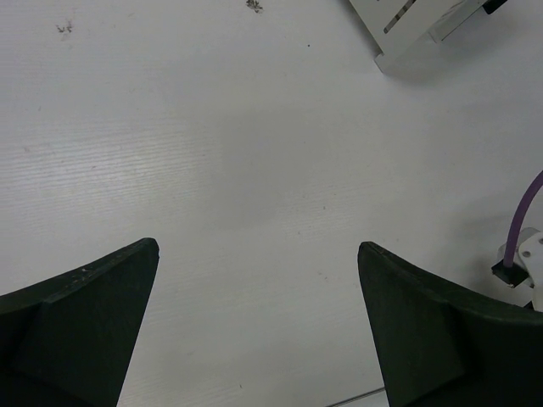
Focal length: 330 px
### Which one is deeper in the image, the white holder near <407, 25> or the surface at <485, 84>?
surface at <485, 84>

### Determine the additional camera distance of the surface at <213, 41> over the surface at <534, 232>. Answer in centimetres.
6

### The surface at <457, 381> — depth? Answer in centimetres.
7

### Is the surface at <321, 265> less than 70 cm out from the lens? Write 1 for yes and 0 for no.
1

### Let me know the depth of the surface at <111, 203>. Answer in centimetres.
31

### Tell me the distance from the camera to the surface at <422, 277>. Answer in centimetres.
10

